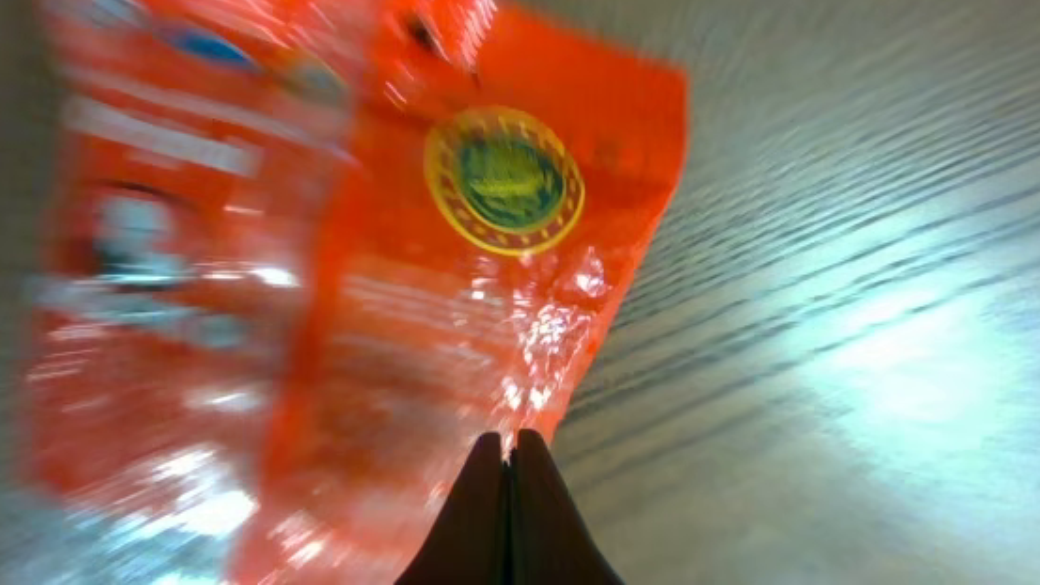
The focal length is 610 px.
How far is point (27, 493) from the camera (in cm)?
13.8
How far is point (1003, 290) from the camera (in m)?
0.16
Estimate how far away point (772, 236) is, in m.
0.15
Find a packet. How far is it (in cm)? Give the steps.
Position in the image: (369, 177)
Edge pixels: (49, 237), (637, 259)
Size in the image = √((637 − 49)² + (259 − 237)²) = 588 px
Real size ≈ 12.8 cm
Distance from the camera = focal length × real size ÷ size in the image = 610 × 12.8 ÷ 588 = 13.3 cm
